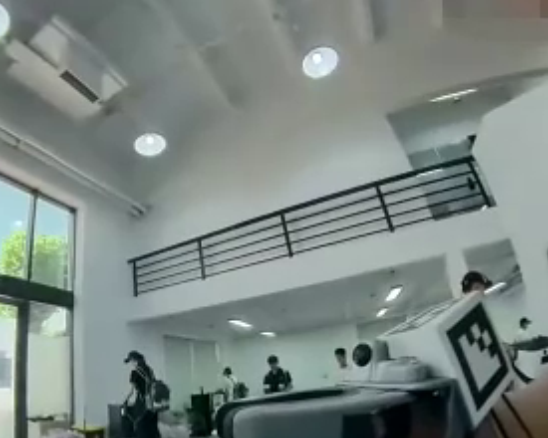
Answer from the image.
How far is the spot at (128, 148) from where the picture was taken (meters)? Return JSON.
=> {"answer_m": 5.94}
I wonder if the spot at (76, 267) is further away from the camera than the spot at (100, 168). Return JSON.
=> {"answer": false}
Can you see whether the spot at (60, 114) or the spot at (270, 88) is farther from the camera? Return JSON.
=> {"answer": "spot at (270, 88)"}
